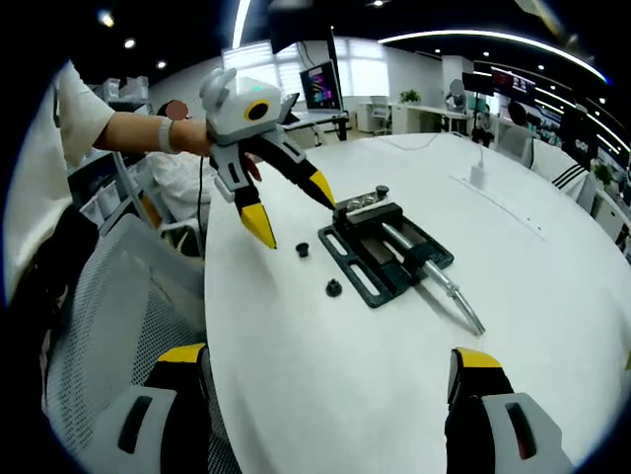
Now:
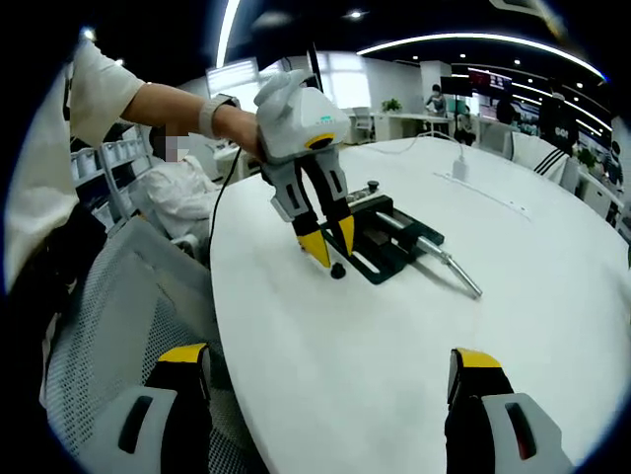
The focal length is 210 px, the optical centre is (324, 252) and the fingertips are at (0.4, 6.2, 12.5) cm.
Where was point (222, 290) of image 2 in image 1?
[215, 294]
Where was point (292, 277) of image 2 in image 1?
[285, 289]
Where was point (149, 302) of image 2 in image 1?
[141, 304]
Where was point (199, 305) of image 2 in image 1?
[192, 306]
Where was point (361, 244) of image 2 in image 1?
[361, 257]
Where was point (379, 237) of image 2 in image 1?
[382, 253]
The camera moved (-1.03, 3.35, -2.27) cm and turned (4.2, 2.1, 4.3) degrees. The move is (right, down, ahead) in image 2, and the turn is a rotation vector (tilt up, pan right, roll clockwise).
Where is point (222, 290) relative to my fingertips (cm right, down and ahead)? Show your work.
In image 1: (215, 294)
Lens distortion: too large to triangulate
Depth by eye ≈ 25.7 cm
Right of the camera ≈ -13.9 cm
Down from the camera ≈ 5.2 cm
From the fingertips = (right, down, depth) − fingertips = (-13.9, 5.2, 25.7) − (0.4, 6.2, 12.5) = (-14.3, -1.0, 13.2) cm
If I closed now, would that point be between the fingertips? no
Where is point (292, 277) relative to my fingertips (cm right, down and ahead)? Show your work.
In image 1: (285, 289)
Lens distortion: small
With the camera's turn undone = (285, 289) rotated by (-4.2, -2.1, -4.3) degrees = (280, 309)
Disparity in y = 309 − 277 = 32 px
Pixels from centre = 309 − 252 = 57 px
Depth = (focal length × move down − pixels from centre × move ahead) ÷ disparity = (210 × 3.35 − 57 × (-2.27)) ÷ 32 = (703.5 − (-129.39)) ÷ 32 = 832.89 ÷ 32 = 26.0 cm
Right of the camera ≈ -4.1 cm
Down from the camera ≈ 3.2 cm
From the fingertips = (right, down, depth) − fingertips = (-4.1, 3.2, 26.0) − (0.4, 6.2, 12.5) = (-4.5, -3.0, 13.5) cm
If I closed now, would that point be between the fingertips? no
